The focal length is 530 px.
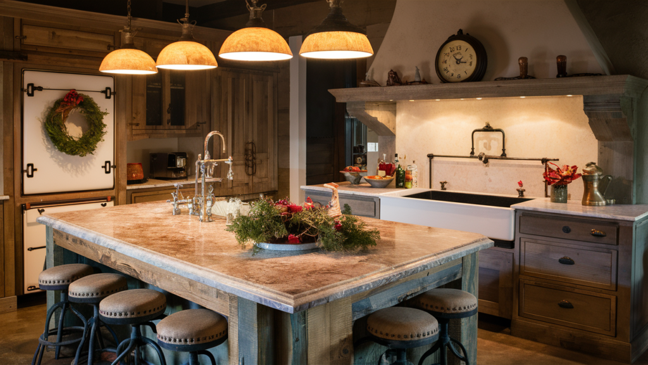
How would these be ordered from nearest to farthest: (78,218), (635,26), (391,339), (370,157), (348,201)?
1. (391,339)
2. (78,218)
3. (635,26)
4. (348,201)
5. (370,157)

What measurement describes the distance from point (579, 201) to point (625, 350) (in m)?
1.14

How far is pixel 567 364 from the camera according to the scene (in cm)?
341

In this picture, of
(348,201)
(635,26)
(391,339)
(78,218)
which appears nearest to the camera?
(391,339)

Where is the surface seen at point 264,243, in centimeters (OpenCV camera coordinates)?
(-27, 27, 239)

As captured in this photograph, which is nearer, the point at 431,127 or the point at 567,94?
the point at 567,94

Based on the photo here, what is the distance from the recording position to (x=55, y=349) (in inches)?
139

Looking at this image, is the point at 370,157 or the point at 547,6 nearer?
the point at 547,6

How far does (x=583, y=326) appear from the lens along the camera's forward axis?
3.58 meters

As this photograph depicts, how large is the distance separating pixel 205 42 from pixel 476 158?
3210mm

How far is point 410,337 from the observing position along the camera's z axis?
210 cm

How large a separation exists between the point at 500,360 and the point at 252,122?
397cm

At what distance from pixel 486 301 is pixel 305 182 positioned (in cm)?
312

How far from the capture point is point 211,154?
5949 mm

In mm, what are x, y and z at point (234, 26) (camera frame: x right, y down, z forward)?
(-1150, -2003, 6859)

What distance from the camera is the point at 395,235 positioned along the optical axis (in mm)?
2748

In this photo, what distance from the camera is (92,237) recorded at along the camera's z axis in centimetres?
274

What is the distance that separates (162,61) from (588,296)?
3.04 metres

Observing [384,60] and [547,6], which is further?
[384,60]

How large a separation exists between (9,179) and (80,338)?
1981 millimetres

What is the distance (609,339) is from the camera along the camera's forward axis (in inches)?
137

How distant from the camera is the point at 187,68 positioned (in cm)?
306

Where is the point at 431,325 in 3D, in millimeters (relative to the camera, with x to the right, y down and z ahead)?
(436, 577, 2160)
